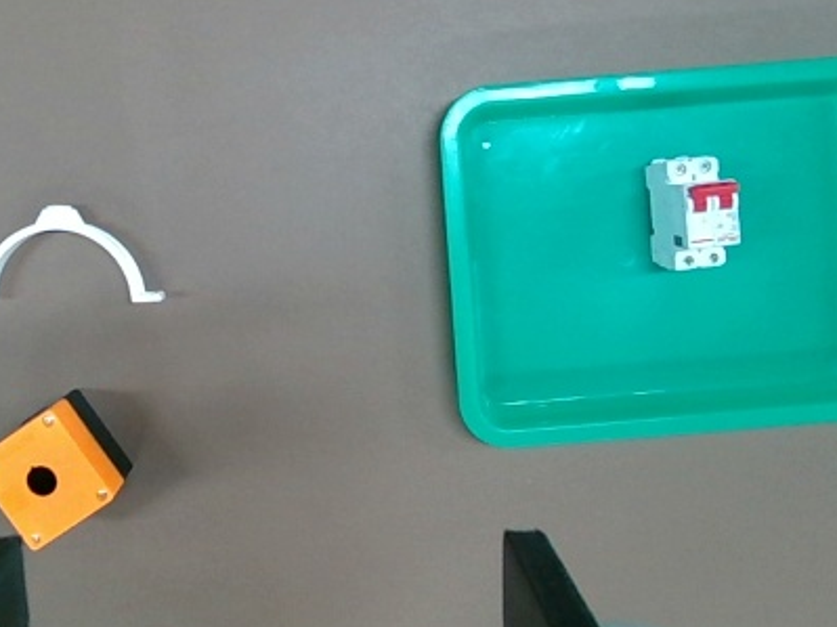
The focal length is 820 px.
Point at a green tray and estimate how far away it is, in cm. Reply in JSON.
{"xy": [523, 271], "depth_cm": 61.5}
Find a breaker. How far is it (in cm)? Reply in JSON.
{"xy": [693, 214], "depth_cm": 54.1}
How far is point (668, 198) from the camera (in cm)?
56.9
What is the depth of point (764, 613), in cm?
63.6
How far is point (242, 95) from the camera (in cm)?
60.6
